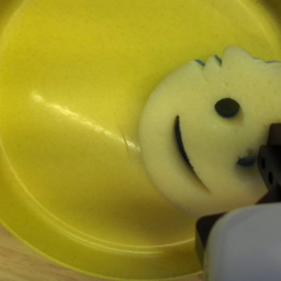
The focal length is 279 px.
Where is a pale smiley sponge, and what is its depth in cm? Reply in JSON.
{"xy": [207, 135], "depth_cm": 16.7}
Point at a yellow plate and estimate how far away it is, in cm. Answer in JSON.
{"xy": [61, 155], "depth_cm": 20.7}
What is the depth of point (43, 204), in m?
0.217
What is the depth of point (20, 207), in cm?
20.8
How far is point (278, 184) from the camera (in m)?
0.114
